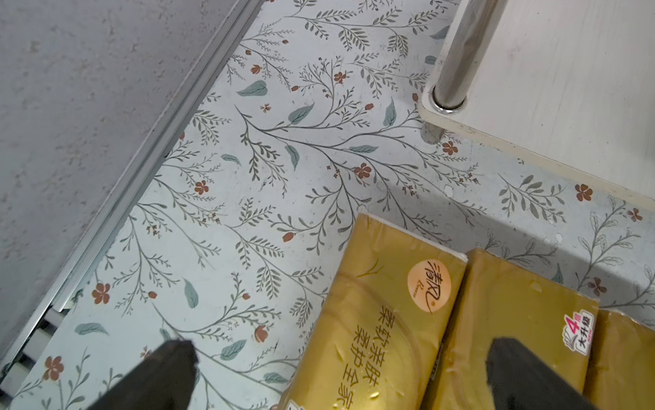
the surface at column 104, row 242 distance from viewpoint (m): 0.334
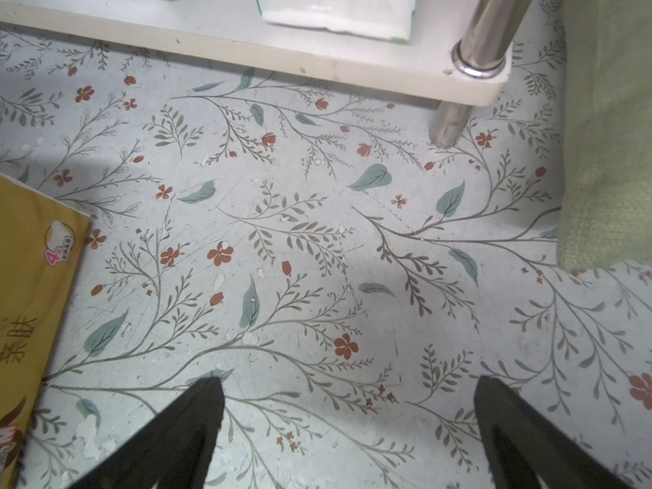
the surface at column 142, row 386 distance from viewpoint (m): 0.181
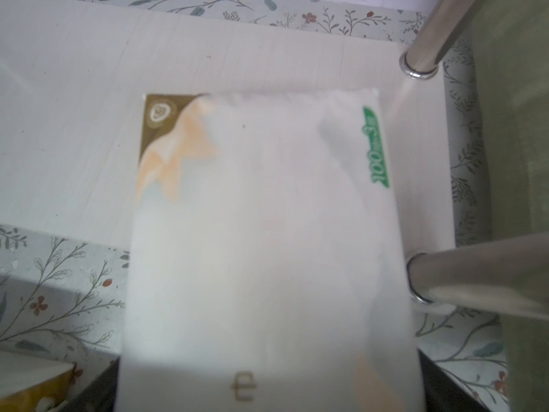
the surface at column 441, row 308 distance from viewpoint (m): 0.138
